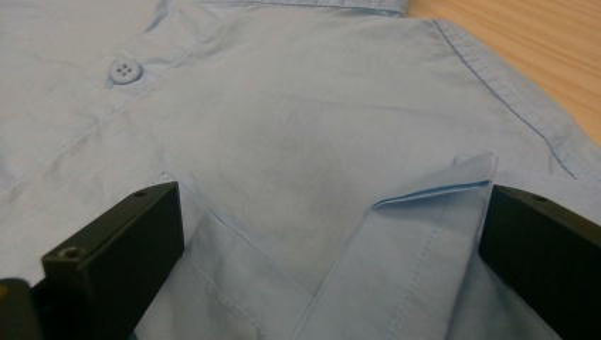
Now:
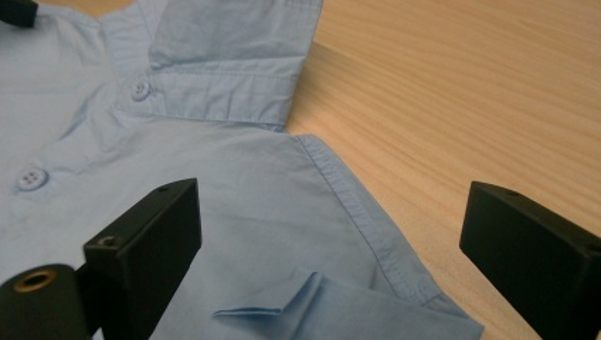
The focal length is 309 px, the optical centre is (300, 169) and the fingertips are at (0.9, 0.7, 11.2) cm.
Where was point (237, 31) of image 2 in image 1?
out of view
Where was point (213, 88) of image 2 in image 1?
out of view
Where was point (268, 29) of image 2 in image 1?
out of view
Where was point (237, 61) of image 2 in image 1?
out of view
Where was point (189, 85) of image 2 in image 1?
out of view
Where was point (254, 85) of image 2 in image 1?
out of view
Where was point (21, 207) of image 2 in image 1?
[120, 101]
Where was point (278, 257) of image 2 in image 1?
[432, 147]
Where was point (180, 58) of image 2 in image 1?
out of view
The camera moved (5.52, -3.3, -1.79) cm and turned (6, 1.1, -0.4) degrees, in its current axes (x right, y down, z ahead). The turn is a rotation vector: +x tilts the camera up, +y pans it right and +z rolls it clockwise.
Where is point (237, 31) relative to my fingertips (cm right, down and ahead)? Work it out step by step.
Match in image 1: out of view, so can't triangulate
Estimated depth ≈ 16.0 cm
Right of the camera = (x - centre x) · depth / focal length = (237 - 300) · 16.0 / 309 = -3.3 cm
Down from the camera = (y - centre y) · depth / focal length = (31 - 169) · 16.0 / 309 = -7.1 cm
From the fingertips = (right, down, depth) - fingertips = (-3.3, -7.1, 16.0) - (0.9, 0.7, 11.2) = (-4.2, -7.8, 4.8) cm
Between the fingers? no
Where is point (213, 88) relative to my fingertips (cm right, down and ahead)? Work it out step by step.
Match in image 1: out of view, so can't triangulate
Estimated depth ≈ 16.7 cm
Right of the camera = (x - centre x) · depth / focal length = (213 - 300) · 16.7 / 309 = -4.7 cm
Down from the camera = (y - centre y) · depth / focal length = (88 - 169) · 16.7 / 309 = -4.4 cm
From the fingertips = (right, down, depth) - fingertips = (-4.7, -4.4, 16.7) - (0.9, 0.7, 11.2) = (-5.6, -5.1, 5.5) cm
Between the fingers? no
